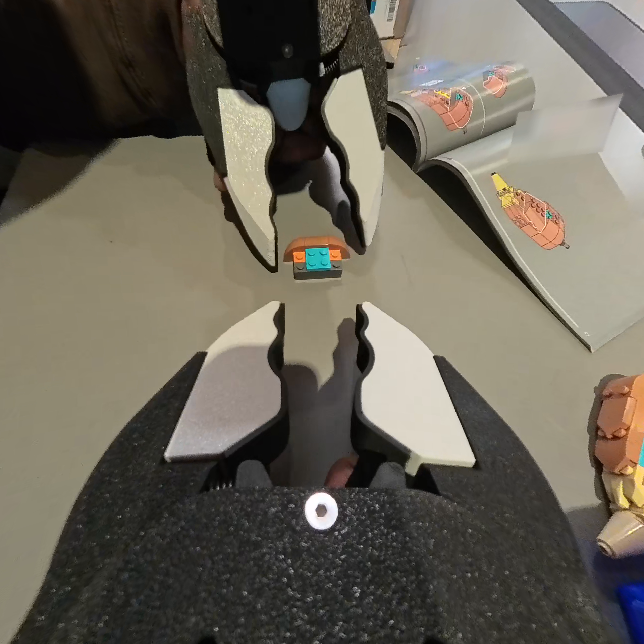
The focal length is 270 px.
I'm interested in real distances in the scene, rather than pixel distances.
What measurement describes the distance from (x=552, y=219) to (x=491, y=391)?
14.1 centimetres

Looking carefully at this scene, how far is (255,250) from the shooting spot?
194 millimetres

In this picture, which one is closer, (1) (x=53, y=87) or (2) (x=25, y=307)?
(2) (x=25, y=307)

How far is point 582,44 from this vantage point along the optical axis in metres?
0.326

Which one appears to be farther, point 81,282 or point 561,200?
point 561,200

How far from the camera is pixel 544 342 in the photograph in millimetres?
172

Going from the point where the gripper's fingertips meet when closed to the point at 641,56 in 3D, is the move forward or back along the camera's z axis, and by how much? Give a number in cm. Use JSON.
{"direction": "forward", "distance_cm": 17.4}

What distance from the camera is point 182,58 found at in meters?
0.186

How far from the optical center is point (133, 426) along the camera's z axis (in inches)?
2.67

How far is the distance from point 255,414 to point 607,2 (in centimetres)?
69.5

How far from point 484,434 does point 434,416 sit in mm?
12

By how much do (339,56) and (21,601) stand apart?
0.296m

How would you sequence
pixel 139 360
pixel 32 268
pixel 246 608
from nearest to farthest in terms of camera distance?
1. pixel 246 608
2. pixel 139 360
3. pixel 32 268

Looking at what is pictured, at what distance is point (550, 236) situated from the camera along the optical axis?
0.642 feet

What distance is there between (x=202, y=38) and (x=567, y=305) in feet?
0.852

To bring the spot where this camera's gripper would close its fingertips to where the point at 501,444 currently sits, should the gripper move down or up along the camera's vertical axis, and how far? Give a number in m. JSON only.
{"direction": "down", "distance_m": 0.039}

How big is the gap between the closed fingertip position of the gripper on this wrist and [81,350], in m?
0.148

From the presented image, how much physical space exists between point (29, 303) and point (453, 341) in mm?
272

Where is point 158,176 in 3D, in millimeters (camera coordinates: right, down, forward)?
(-134, -119, 221)

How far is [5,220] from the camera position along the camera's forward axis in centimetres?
19.9

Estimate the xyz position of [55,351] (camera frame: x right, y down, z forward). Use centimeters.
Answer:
(-15.9, 1.8, 16.2)

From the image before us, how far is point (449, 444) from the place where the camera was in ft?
0.218

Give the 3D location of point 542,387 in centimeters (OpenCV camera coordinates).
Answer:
(13.1, 3.9, 16.1)

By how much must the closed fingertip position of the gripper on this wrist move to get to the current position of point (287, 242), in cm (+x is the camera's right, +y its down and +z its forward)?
(-2.5, -5.1, 5.5)

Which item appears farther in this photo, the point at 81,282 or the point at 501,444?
the point at 81,282

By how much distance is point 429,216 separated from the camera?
213 mm

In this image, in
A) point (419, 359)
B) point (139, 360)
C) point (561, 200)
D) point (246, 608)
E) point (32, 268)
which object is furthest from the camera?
point (561, 200)
